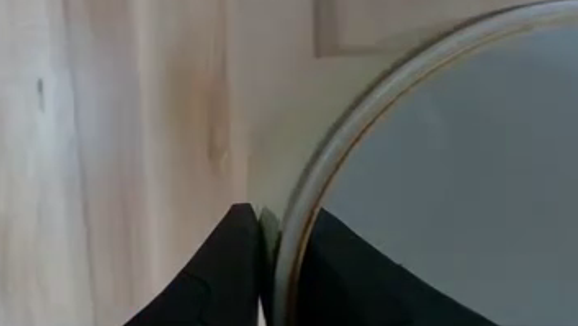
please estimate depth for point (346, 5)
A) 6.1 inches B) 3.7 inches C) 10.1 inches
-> C
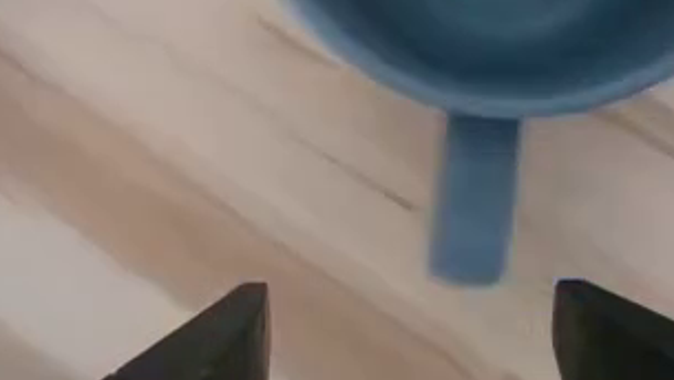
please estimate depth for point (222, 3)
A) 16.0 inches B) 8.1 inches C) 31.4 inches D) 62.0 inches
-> B
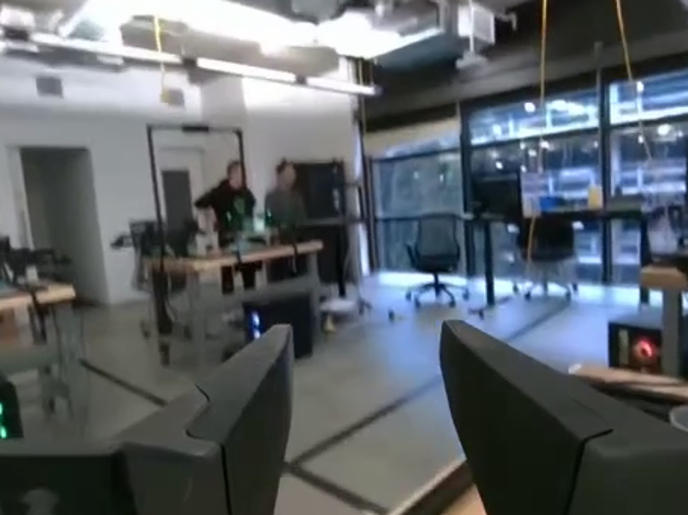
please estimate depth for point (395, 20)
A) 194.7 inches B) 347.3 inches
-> A
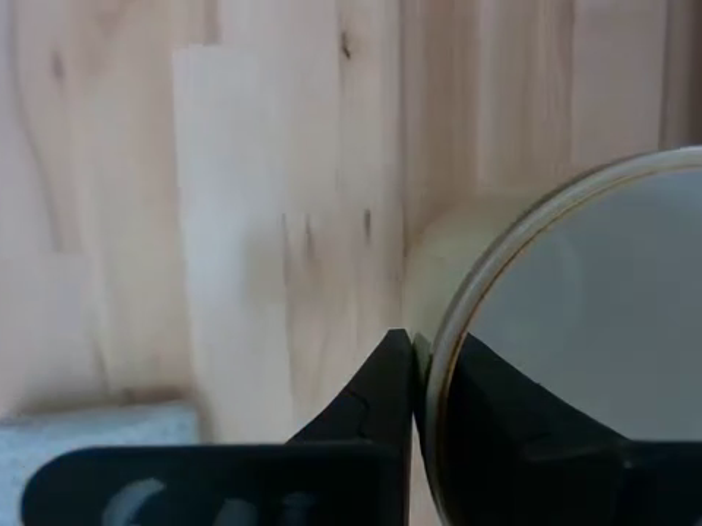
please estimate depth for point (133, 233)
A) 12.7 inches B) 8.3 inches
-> B
